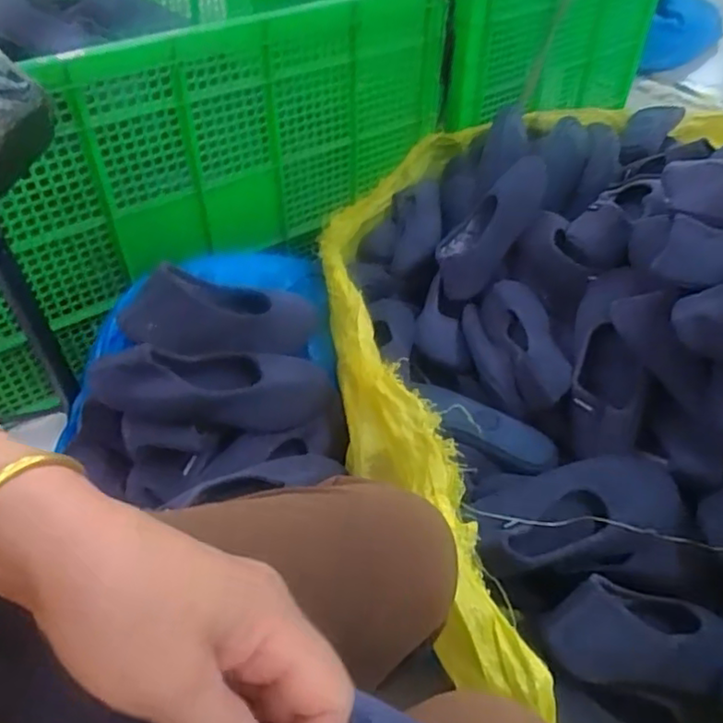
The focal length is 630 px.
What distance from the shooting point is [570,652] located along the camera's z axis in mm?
566

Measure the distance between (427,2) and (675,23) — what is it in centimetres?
158.8

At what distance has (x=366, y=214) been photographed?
1.196 metres

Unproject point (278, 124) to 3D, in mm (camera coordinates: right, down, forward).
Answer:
(-138, -396, 1041)

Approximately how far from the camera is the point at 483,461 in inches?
29.78

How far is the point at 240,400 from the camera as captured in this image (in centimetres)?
67.9

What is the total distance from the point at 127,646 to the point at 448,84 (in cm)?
126.1

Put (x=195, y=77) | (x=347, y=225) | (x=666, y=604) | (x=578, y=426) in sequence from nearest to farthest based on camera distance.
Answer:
1. (x=666, y=604)
2. (x=578, y=426)
3. (x=195, y=77)
4. (x=347, y=225)

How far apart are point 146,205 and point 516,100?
2.795ft

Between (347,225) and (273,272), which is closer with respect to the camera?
(273,272)

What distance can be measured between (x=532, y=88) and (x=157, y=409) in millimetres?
1118

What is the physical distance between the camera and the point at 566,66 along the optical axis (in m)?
1.473

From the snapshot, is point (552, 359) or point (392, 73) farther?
point (392, 73)

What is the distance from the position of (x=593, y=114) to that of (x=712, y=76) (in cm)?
152.7

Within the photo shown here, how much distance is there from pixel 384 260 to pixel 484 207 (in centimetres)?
25.0

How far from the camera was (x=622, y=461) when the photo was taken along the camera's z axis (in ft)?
2.276

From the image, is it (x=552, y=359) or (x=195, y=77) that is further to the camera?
(x=195, y=77)

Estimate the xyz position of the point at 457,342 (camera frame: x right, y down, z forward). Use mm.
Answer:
(141, -28, 920)

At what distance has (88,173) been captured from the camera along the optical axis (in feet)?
2.972

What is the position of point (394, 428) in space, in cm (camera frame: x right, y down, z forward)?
(3.3, 6.6, 63.3)

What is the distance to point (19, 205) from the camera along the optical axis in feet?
2.891

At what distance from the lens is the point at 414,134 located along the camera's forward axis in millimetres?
1253

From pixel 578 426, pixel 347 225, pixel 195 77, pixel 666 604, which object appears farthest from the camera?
pixel 347 225
